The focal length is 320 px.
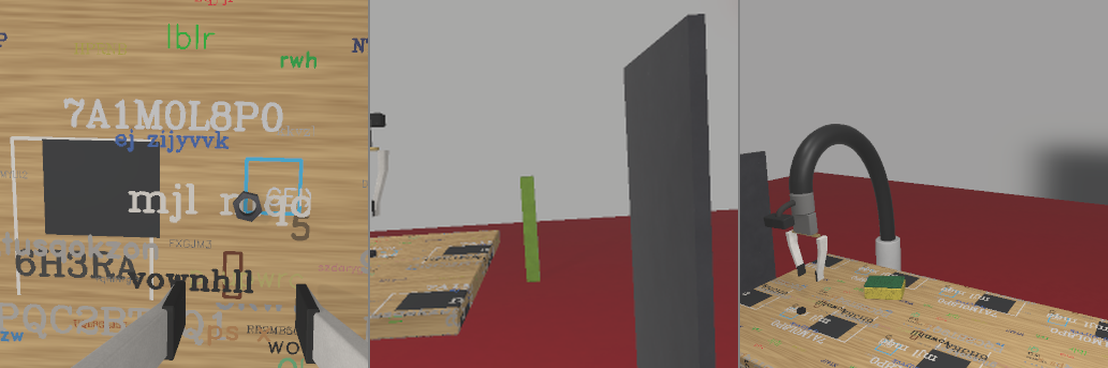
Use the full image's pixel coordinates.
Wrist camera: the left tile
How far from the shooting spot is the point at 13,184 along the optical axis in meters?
0.270

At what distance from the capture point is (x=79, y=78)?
0.249m

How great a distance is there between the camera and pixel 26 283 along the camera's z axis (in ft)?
0.916

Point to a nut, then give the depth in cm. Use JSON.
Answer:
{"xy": [244, 215], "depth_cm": 22.8}

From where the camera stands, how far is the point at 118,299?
0.872 feet

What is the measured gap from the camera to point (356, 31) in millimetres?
204

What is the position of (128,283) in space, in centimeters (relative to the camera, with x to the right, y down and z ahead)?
(-4.0, 7.7, 26.2)

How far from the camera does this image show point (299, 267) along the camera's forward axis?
9.18 inches

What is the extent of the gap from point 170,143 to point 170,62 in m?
0.058

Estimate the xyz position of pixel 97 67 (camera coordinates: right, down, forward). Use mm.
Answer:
(-60, -87, 245)

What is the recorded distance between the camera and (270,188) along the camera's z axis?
0.230m

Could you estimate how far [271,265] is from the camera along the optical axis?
0.779 ft

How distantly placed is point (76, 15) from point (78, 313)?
22.7cm
